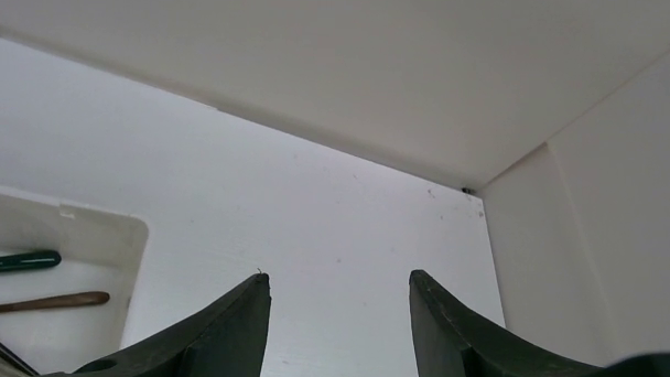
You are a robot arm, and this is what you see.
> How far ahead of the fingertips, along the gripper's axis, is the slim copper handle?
0.110 meters
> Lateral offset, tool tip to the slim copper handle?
left 0.222 meters
